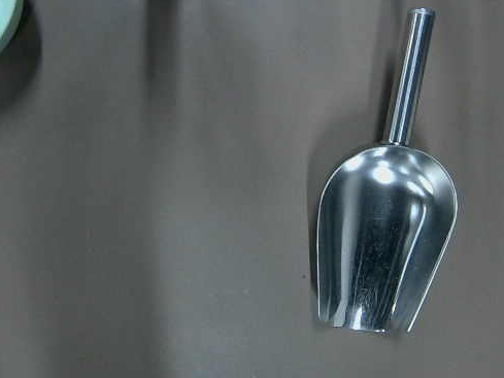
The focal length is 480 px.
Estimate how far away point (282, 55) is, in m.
0.370
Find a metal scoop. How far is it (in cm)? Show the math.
Pixel: (388, 212)
Edge pixels: (352, 156), (456, 198)
Span in the image = sqrt((456 - 352)**2 + (198 - 156)**2) = 112 px
Actual span ~ 7.8 cm
Depth = focal length * actual span / span in the image = 480 * 7.8 / 112 = 33.4 cm
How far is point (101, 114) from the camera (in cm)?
35.8
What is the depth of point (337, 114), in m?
0.371
